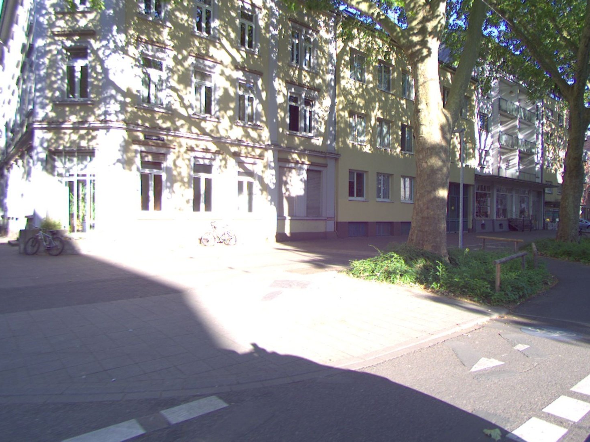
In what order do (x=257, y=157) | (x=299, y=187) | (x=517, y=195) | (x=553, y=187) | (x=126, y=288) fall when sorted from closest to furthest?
(x=126, y=288)
(x=257, y=157)
(x=299, y=187)
(x=517, y=195)
(x=553, y=187)

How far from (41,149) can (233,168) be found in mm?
7675

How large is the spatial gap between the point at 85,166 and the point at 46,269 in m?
6.50

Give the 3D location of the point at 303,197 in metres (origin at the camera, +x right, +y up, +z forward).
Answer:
(0.48, 1.24, 21.53)

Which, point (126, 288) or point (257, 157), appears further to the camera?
point (257, 157)

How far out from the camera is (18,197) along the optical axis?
20.5 m

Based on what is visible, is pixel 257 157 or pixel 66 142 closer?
pixel 66 142

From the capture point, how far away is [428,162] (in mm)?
10417

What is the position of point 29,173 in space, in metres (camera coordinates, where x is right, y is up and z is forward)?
(-11.74, 2.01, 17.82)

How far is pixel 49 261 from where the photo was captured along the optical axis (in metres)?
12.2

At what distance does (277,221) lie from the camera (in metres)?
20.4

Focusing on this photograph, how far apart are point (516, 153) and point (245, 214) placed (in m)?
31.2

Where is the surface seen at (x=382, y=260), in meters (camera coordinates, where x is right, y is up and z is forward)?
(2.19, -0.96, 10.07)

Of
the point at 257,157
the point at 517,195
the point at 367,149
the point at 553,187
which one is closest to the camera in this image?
the point at 257,157

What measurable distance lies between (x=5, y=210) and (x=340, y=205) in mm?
21595

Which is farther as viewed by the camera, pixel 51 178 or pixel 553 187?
pixel 553 187

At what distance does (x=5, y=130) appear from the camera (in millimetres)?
26032

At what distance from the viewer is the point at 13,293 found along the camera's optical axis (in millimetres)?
7485

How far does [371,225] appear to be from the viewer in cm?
2499

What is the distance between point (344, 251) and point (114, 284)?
9.46 metres

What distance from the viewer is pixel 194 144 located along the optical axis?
17.5m

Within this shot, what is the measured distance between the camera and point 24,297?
7.17 m

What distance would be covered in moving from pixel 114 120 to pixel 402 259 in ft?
38.8
